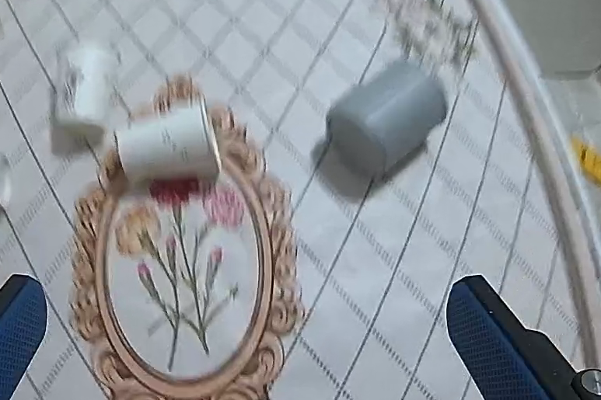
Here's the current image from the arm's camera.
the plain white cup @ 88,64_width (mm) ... 60
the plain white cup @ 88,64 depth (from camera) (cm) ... 46.8
